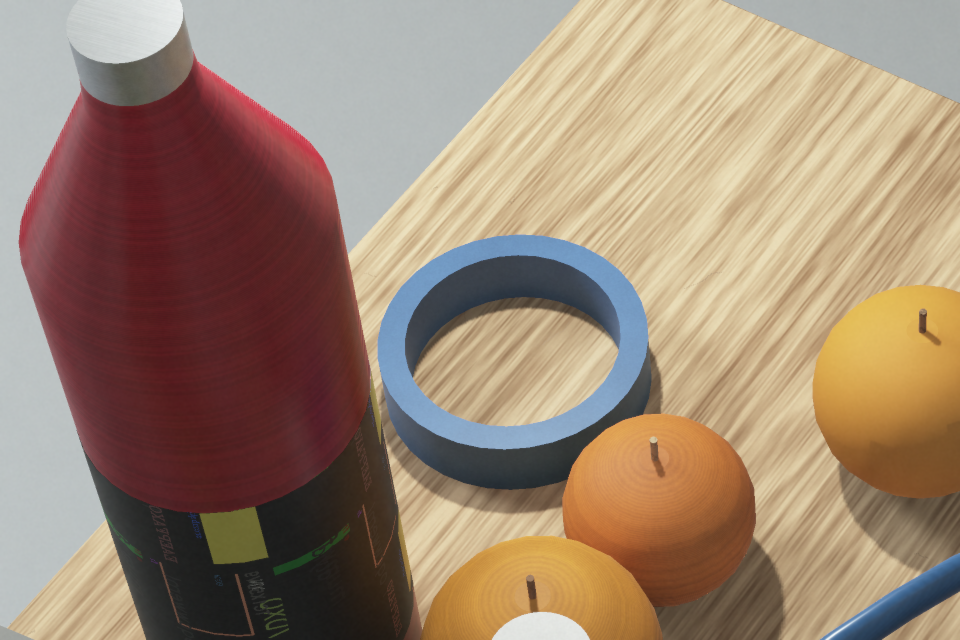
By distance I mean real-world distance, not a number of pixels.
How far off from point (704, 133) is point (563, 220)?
0.219 feet

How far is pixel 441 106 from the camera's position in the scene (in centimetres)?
219.1

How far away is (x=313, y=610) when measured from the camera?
0.905m

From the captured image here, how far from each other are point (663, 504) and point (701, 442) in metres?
0.028

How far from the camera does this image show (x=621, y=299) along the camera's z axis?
1.060 meters

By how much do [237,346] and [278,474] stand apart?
0.061m

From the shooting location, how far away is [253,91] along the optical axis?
2218 mm

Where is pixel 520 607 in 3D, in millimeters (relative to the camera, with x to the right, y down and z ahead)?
(12, 89, 927)

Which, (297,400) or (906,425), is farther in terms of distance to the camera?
(906,425)

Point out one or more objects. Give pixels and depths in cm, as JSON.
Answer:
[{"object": "bottle", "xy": [213, 348], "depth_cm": 79.9}]

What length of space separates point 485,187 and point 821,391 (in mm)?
186

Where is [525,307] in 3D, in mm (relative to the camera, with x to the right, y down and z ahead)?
(17, -5, 1093)

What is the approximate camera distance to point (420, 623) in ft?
3.246

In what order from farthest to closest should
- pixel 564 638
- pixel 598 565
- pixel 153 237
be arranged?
pixel 598 565
pixel 564 638
pixel 153 237

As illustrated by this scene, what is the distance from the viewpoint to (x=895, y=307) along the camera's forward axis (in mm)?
995

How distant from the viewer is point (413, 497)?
3.428ft

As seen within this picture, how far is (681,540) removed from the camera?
96.6 centimetres

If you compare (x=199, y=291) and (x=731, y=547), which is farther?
(x=731, y=547)
